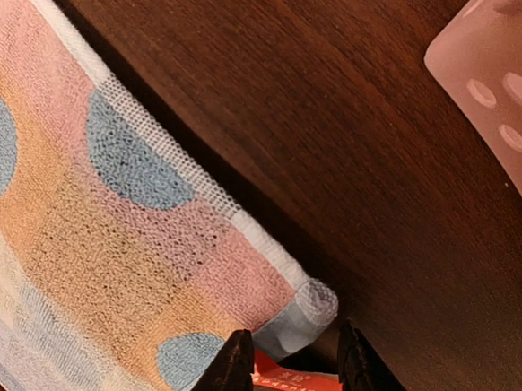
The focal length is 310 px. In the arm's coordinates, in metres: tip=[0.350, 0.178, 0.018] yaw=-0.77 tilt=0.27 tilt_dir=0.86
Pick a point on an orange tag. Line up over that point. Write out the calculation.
Orange tag: at (272, 376)
Going straight down, the gripper lands at: (296, 340)
Offset right in the picture ≈ -0.009 m
Offset up in the picture ≈ -0.014 m
Picture right, in the arm's axes = (cos(yaw), sin(yaw)) = (cos(-0.77), sin(-0.77)) = (0.718, -0.696)
Picture up, in the arm's axes = (-sin(yaw), cos(yaw)) = (0.696, 0.718)
Move = offset right × picture right + offset up × picture up = -0.009 × (0.718, -0.696) + (-0.014) × (0.696, 0.718) = (-0.016, -0.004) m
Goal = tip + move = (0.350, 0.178) + (-0.016, -0.004) = (0.334, 0.174) m
Length of the move = √((-0.016)² + (-0.004)²) = 0.016 m
Lined up before the move (within 0.02 m)? 0.016 < 0.02, so yes
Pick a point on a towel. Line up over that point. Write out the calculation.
Towel: at (134, 265)
Going straight down, the gripper lands at: (296, 340)
Offset right in the picture ≈ -0.057 m
Offset up in the picture ≈ 0.024 m
Picture right, in the arm's axes = (cos(yaw), sin(yaw)) = (cos(-0.77), sin(-0.77)) = (0.718, -0.696)
Picture up, in the arm's axes = (-sin(yaw), cos(yaw)) = (0.696, 0.718)
Move = offset right × picture right + offset up × picture up = -0.057 × (0.718, -0.696) + 0.024 × (0.696, 0.718) = (-0.024, 0.057) m
Goal = tip + move = (0.350, 0.178) + (-0.024, 0.057) = (0.326, 0.235) m
Length of the move = √((-0.024)² + 0.057²) = 0.062 m
Lined up before the move (within 0.02 m)? 0.062 ≥ 0.02, so no
